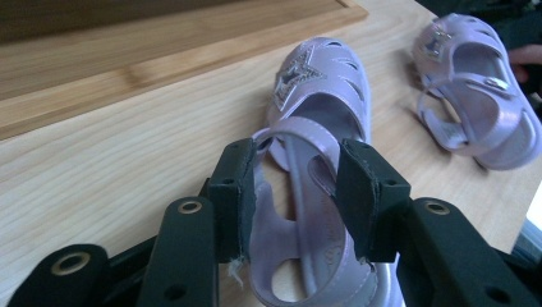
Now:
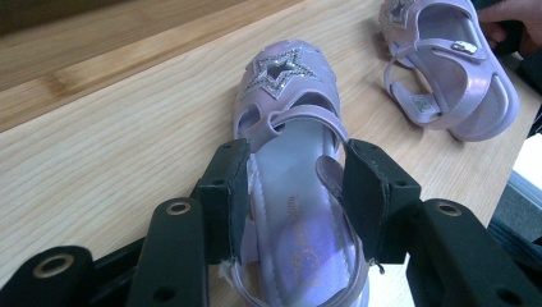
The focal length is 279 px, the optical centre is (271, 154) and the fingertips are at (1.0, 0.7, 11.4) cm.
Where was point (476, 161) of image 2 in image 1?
[500, 190]
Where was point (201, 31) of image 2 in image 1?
[254, 44]
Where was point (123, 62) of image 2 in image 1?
[188, 63]
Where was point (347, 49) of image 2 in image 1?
[382, 74]
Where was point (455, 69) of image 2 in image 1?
[486, 102]
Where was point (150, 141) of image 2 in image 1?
[209, 136]
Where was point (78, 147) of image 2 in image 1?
[147, 135]
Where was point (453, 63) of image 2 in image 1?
[484, 96]
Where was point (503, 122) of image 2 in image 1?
[528, 155]
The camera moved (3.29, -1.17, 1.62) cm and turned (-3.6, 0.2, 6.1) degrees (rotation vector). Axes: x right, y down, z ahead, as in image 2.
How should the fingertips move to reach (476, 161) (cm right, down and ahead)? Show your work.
Same point in image 1: (500, 190)
Lens distortion: small
With the camera's turn undone = (500, 190) rotated by (3.6, -0.2, -6.1) degrees = (499, 148)
Shift in x = 499 - 476 = 23 px
Pixels from centre = 499 - 271 = 228 px
Depth = (focal length * move right - pixels from centre * move ahead) / shift = (279 * 3.29 - 228 * 1.62) / 23 = (917.91 - 369.36) / 23 = 548.55 / 23 = 23.8 cm
Right of the camera ~ 17.7 cm
Down from the camera ~ 0.7 cm
From the fingertips = (right, down, depth) - fingertips = (17.7, 0.7, 23.8) - (1.0, 0.7, 11.4) = (16.7, 0.0, 12.4) cm
If I closed now, would that point be between the fingertips? no
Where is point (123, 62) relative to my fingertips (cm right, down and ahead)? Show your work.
Same point in image 1: (188, 63)
Lens distortion: small
With the camera's turn undone = (188, 63) rotated by (3.6, -0.2, -6.1) degrees = (175, 53)
Shift in x = 175 - 123 = 52 px
Pixels from centre = 175 - 271 = -96 px
Depth = (focal length * move right - pixels from centre * move ahead) / shift = (279 * 3.29 - (-96) * 1.62) / 52 = (917.91 - (-155.52)) / 52 = 1073.43 / 52 = 20.6 cm
Right of the camera = (x - centre x) * depth / focal length = (123 - 271) * 20.6 / 279 = -10.9 cm
Down from the camera = (y - centre y) * depth / focal length = (62 - 154) * 20.6 / 279 = -6.8 cm
From the fingertips = (right, down, depth) - fingertips = (-10.9, -6.8, 20.6) - (1.0, 0.7, 11.4) = (-11.9, -7.5, 9.2) cm
If I closed now, would that point be between the fingertips? no
